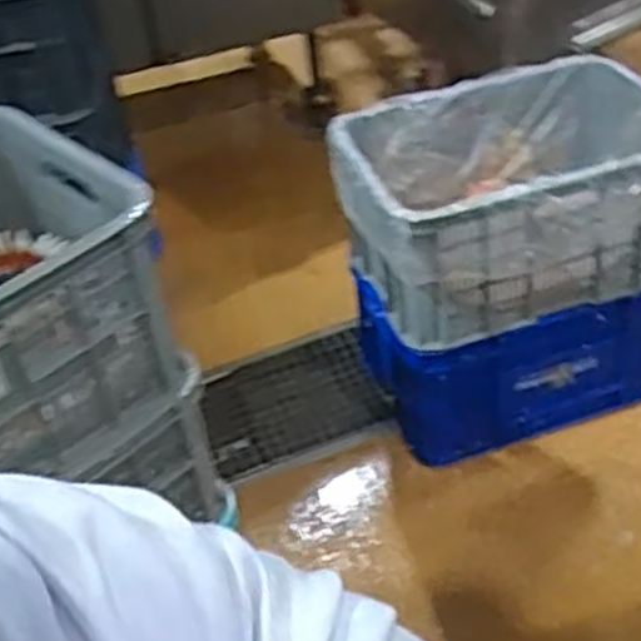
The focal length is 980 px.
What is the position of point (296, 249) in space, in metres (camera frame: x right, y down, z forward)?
(-0.053, -0.154, 2.137)

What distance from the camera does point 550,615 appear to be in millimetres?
1438

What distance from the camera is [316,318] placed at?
210.3 cm

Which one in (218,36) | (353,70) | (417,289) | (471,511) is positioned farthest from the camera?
(353,70)

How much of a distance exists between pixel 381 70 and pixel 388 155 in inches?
49.47

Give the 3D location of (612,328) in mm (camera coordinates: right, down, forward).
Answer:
(483, 14, 1602)

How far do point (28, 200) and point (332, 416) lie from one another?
0.81 meters

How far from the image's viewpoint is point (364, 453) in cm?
173.7

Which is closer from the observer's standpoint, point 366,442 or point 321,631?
point 321,631

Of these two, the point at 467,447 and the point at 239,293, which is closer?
the point at 467,447

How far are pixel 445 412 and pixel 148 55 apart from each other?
1.02m

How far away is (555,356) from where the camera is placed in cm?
160.1

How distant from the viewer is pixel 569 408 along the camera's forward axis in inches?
66.63

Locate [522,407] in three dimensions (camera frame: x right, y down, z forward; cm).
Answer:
(34.4, 14.8, 166.1)

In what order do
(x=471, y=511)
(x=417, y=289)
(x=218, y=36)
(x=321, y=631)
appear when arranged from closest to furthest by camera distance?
1. (x=321, y=631)
2. (x=417, y=289)
3. (x=471, y=511)
4. (x=218, y=36)

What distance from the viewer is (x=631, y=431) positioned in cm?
167.3

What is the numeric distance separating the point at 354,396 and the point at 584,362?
1.432ft

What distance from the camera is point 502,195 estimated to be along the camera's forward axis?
55.38 inches

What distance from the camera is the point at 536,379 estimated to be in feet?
5.34

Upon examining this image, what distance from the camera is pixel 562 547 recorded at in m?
1.52

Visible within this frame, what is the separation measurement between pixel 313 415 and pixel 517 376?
1.353 feet

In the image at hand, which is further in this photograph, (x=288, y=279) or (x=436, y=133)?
(x=288, y=279)

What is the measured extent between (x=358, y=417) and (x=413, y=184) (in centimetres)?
43.8
